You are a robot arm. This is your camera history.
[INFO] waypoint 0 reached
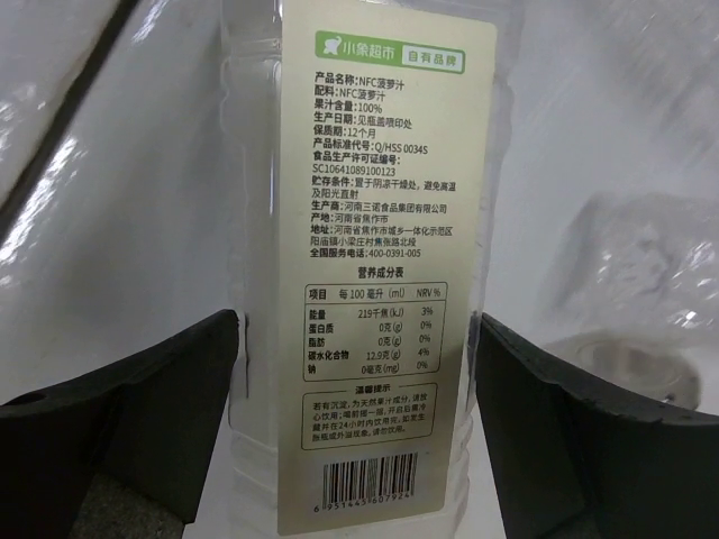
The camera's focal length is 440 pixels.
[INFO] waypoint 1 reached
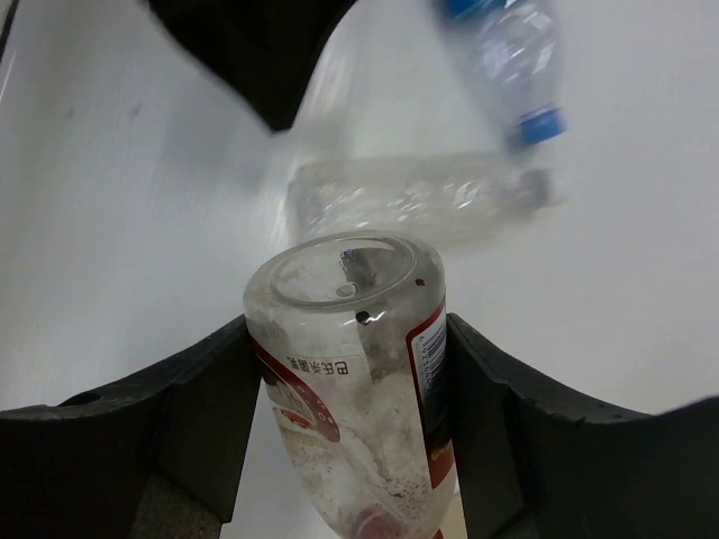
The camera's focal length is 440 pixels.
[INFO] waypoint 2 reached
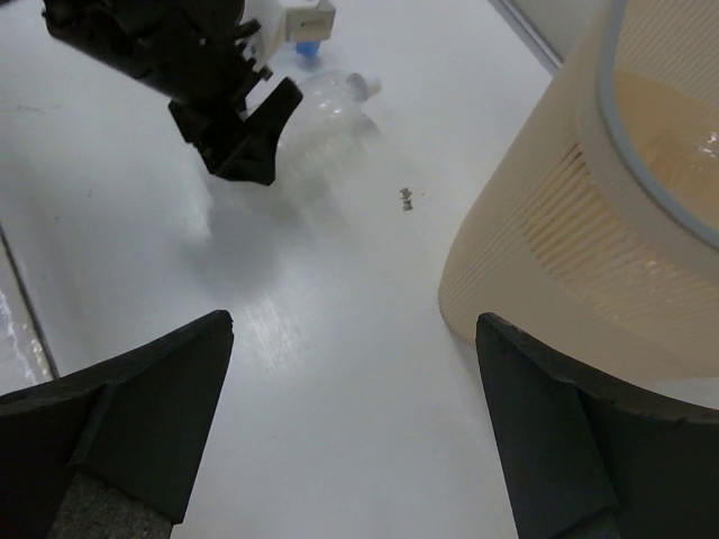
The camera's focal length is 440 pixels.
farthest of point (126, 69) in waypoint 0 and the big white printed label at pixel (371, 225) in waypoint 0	point (126, 69) in waypoint 0
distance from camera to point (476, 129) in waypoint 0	0.11 m
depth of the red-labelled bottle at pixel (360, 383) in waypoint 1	0.11 m
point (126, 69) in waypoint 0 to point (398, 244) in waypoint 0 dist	0.13 m
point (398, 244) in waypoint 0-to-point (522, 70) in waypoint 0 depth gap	0.07 m
